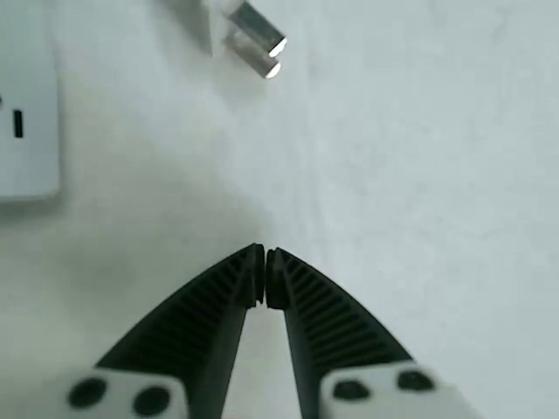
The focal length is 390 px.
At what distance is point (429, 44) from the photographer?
4.70 inches

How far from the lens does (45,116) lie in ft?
0.338

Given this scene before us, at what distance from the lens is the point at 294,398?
0.515 ft

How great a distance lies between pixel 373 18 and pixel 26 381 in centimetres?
17.4

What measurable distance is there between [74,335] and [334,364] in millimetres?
105

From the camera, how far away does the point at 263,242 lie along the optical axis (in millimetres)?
136

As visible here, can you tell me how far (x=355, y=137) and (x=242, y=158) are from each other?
0.120ft

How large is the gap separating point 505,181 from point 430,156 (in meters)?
0.028

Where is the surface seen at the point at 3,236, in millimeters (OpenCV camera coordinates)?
(-94, 9, 130)

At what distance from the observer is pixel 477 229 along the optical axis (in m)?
0.137

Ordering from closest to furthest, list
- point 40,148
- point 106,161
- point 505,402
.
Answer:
point 40,148 → point 106,161 → point 505,402

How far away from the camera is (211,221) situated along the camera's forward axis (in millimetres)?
132

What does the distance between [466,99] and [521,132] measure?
2.2 centimetres

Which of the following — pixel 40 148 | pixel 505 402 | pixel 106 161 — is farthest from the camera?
pixel 505 402

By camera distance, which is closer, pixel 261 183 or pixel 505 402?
pixel 261 183

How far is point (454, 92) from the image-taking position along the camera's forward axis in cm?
12.4

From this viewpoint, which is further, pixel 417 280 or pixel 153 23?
pixel 417 280

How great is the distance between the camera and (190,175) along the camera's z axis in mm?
127

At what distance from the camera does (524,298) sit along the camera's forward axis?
0.481 ft

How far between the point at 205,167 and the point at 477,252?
99 mm

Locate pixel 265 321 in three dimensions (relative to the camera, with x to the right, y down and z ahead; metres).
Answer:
(-0.009, 0.041, 0.145)

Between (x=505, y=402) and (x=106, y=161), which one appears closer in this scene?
(x=106, y=161)

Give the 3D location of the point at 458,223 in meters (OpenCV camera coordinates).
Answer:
(0.058, 0.005, 0.136)
